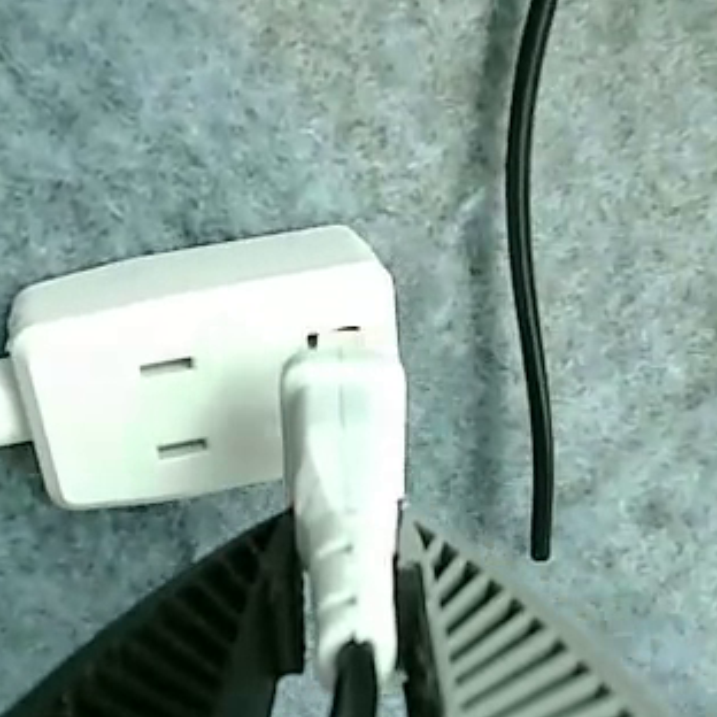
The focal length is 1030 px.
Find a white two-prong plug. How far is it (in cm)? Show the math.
Position in the image: (343, 449)
Edge pixels: (343, 348), (343, 646)
Size in the image = 646 - 348 = 298 px
Physical size: about 3.4 cm
Depth = focal length * physical size / size in the image = 1030 * 3.4 / 298 = 11.8 cm
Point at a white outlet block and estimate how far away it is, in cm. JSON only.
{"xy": [180, 371], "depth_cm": 13.3}
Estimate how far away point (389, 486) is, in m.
0.117
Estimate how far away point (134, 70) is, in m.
0.134
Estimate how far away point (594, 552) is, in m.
0.189
